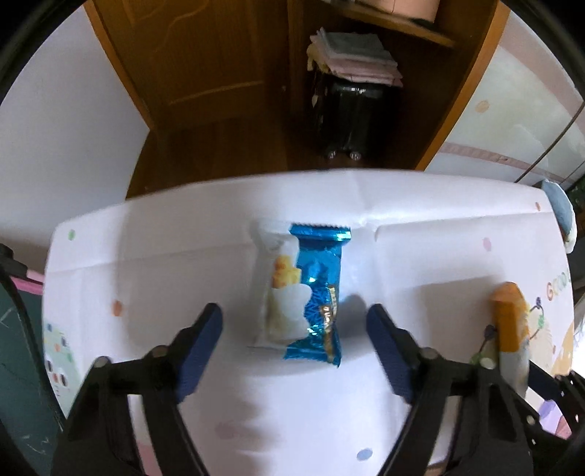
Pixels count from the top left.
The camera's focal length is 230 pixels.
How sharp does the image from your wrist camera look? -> Slightly soft and blurry
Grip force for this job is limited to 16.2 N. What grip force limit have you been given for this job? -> 16.2 N
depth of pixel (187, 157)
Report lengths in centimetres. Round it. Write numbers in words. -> Ninety-seven centimetres.
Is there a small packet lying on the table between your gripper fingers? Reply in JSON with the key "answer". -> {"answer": "yes"}
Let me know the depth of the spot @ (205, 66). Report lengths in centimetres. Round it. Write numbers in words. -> Seventy-five centimetres.
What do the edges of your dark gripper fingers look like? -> They are lined with rounded, knobbly bumps.
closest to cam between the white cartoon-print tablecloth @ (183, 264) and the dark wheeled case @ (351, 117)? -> The white cartoon-print tablecloth.
